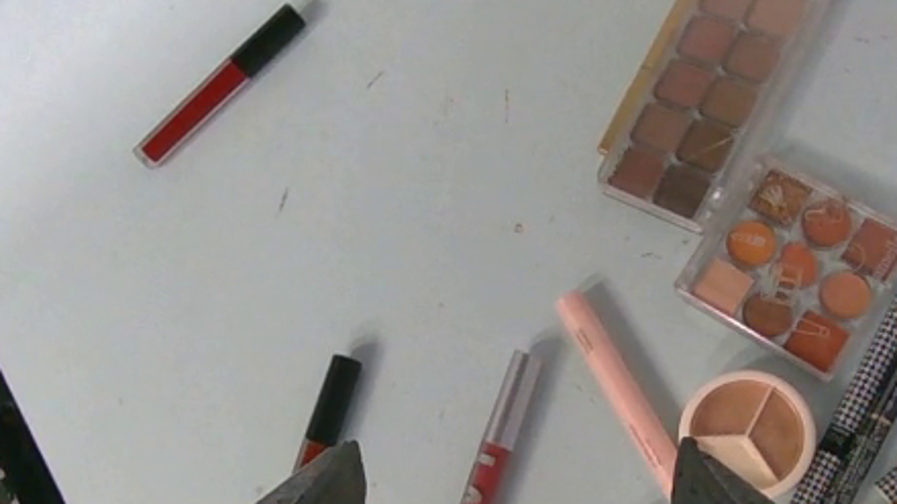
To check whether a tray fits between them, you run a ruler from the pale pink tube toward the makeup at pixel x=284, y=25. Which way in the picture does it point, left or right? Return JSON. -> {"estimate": "left"}
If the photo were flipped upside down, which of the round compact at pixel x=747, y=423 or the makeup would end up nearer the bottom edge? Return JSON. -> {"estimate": "the makeup"}
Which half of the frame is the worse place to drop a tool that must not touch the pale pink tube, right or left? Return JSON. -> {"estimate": "right"}
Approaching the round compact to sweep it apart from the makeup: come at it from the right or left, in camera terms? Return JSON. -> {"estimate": "left"}
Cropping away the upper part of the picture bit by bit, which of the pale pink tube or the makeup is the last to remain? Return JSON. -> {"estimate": "the pale pink tube"}
